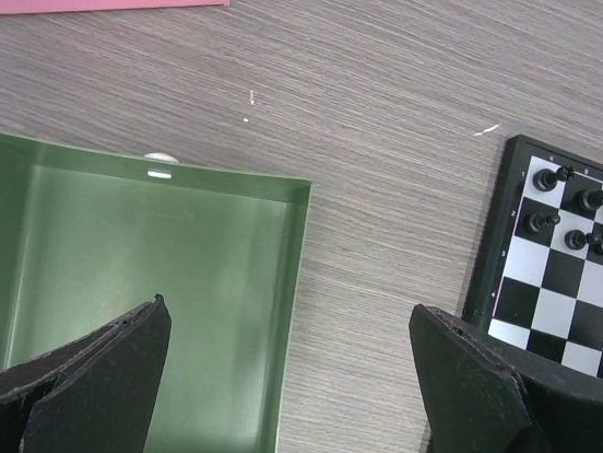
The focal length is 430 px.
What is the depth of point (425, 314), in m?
0.14
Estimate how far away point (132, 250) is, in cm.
29.3
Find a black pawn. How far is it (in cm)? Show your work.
Pixel: (546, 179)
Opposite edges: (534, 185), (571, 167)
Apparent size = sqrt((571 - 534)^2 + (185 - 167)^2) = 41 px
Actual size: about 3.2 cm
Depth = focal length * actual size / apparent size = 430 * 3.2 / 41 = 33.6 cm
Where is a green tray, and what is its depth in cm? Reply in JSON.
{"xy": [78, 234], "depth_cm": 28.8}
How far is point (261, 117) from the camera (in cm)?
31.1
